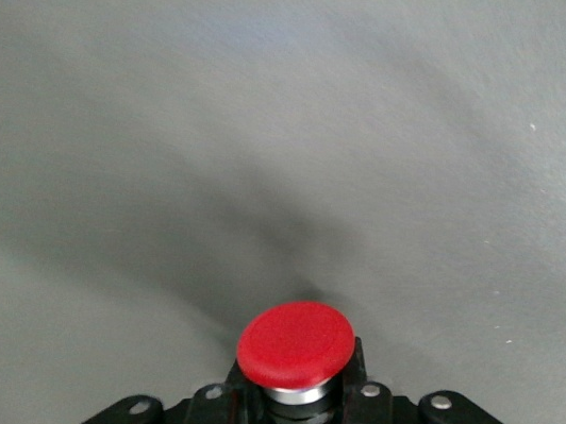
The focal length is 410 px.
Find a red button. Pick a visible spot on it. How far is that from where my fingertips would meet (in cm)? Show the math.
Where the fingertips would meet: pixel (304, 379), depth ≈ 16.4 cm
Red button: pixel (299, 343), depth ≈ 13.1 cm
Forward = object depth - fingertip depth = 13.1 - 16.4 = -3.3 cm
Right of the fingertips ≈ 0.1 cm
Down from the fingertips ≈ -2.4 cm
Straight-line distance = √(forward² + right² + down²) = √((-3.3)² + 0.1² + (-2.4)²) = 4.1 cm
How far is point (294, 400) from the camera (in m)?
0.12
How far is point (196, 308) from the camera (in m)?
0.19
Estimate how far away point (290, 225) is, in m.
0.17
